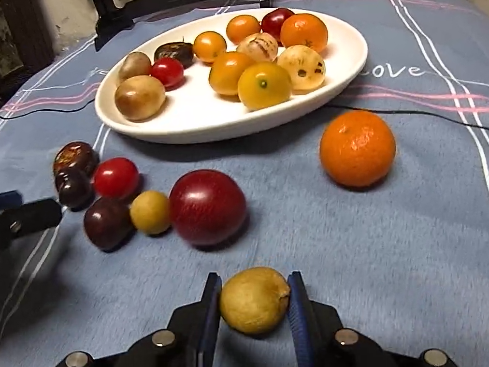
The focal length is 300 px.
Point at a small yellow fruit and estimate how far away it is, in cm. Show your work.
Pixel: (150, 212)
Opposite edges: (148, 190), (151, 236)
Size in pixels = √((151 - 148)² + (236 - 190)²) = 46 px
Physical size ≈ 2.5 cm
Depth = focal length × physical size / size in pixels = 300 × 2.5 / 46 = 16.3 cm
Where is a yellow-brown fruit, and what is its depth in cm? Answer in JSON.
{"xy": [254, 300], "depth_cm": 10.7}
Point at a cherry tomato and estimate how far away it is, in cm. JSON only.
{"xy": [116, 177], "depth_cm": 17.7}
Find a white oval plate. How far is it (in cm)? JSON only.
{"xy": [337, 84], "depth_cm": 17.7}
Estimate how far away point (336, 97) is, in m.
0.22
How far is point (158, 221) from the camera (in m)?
0.16
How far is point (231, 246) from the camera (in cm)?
15.3
